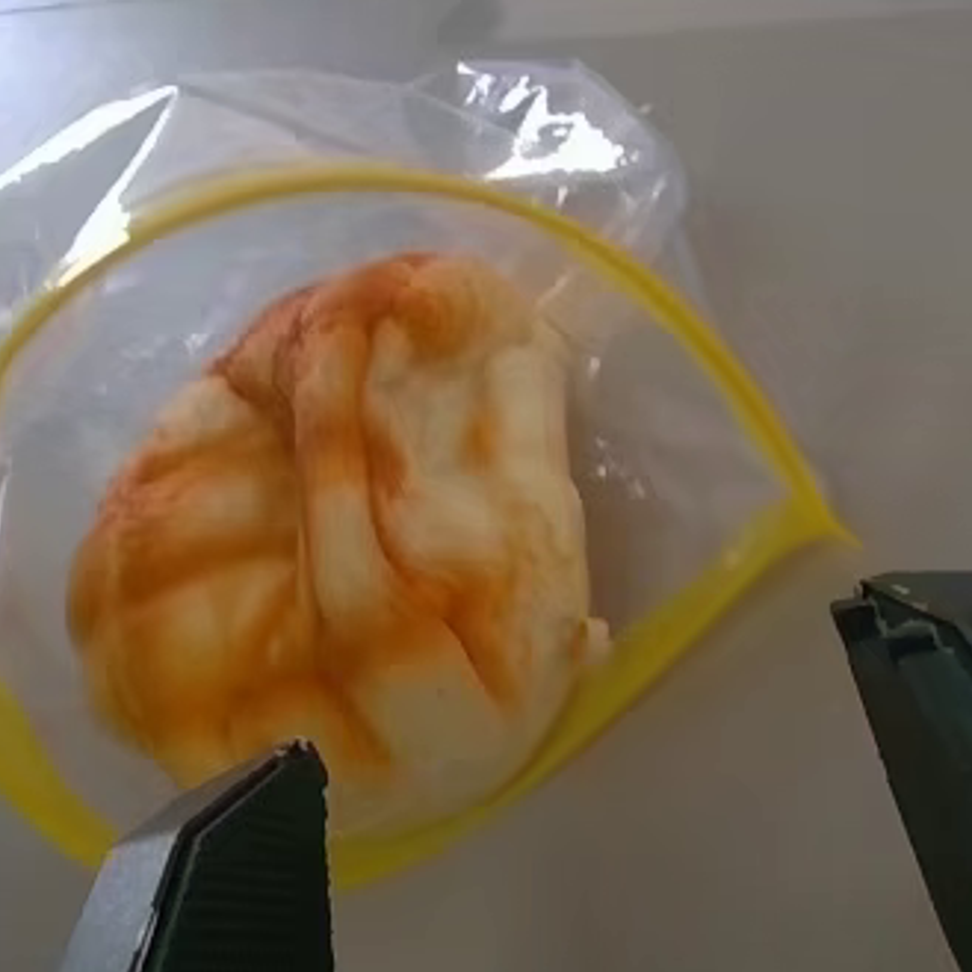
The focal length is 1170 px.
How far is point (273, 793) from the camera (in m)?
0.094
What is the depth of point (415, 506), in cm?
16.5
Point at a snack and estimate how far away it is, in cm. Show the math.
Position in the image: (338, 559)
Opposite edges: (169, 402), (569, 697)
Span in the image = sqrt((569 - 169)**2 + (697 - 402)**2) = 497 px
Actual span ~ 7.5 cm
Depth = focal length * actual span / span in the image = 1170 * 7.5 / 497 = 17.7 cm
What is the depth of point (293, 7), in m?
0.384
